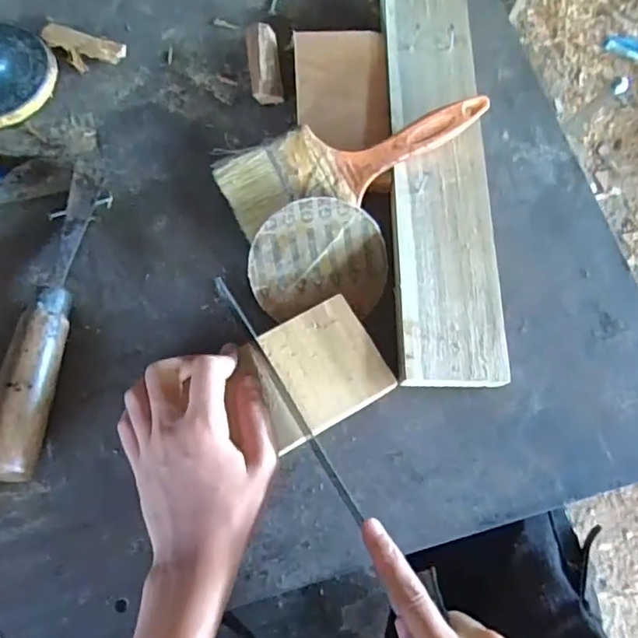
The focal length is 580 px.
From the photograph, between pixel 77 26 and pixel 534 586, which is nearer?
pixel 534 586

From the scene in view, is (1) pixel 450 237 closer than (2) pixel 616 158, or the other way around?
(1) pixel 450 237

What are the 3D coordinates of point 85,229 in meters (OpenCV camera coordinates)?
(-0.162, -0.062, 0.400)

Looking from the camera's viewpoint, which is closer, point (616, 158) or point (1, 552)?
point (1, 552)

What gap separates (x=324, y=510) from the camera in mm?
352

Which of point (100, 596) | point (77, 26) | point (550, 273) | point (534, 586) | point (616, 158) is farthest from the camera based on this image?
point (616, 158)

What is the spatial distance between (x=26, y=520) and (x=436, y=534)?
24.4 centimetres

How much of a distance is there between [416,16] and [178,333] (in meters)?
0.31

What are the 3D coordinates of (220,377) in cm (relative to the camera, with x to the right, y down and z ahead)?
(-5.5, 3.3, 32.5)

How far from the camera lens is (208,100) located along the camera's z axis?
444mm

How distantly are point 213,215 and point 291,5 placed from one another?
0.21 m

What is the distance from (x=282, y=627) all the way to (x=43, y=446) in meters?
0.38

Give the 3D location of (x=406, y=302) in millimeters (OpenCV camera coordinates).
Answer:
(57, -11, 375)

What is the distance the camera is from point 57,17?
46.3cm

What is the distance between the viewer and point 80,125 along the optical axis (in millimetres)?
431

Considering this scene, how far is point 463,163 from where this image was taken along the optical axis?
410 millimetres

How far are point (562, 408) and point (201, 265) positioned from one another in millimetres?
259

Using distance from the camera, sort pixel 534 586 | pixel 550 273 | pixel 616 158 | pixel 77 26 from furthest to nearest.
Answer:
pixel 616 158
pixel 77 26
pixel 550 273
pixel 534 586

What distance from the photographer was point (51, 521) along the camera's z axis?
342 mm

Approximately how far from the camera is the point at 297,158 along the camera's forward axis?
15.42 inches

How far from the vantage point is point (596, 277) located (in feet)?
1.34

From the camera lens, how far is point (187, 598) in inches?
11.27

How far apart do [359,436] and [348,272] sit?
11.0 cm
